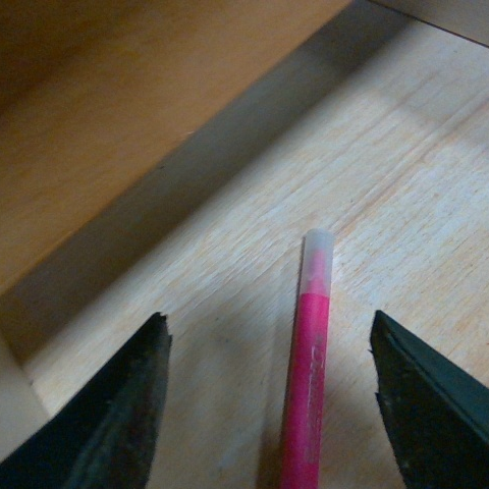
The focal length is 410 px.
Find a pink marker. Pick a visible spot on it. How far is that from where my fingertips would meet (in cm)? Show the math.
Where the fingertips would meet: at (265, 324), depth: about 10.2 cm
Pink marker: at (303, 417), depth: about 17.0 cm
Ahead = object depth - fingertip depth = 17.0 - 10.2 = 6.8 cm
Right of the fingertips: about 2.3 cm
Down from the fingertips: about 5.2 cm
Total distance = sqrt(ahead^2 + right^2 + down^2) = sqrt(6.8^2 + 2.3^2 + 5.2^2) = 8.9 cm
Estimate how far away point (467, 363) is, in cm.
17.0
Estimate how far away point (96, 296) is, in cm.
23.4
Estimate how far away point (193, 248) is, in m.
0.241
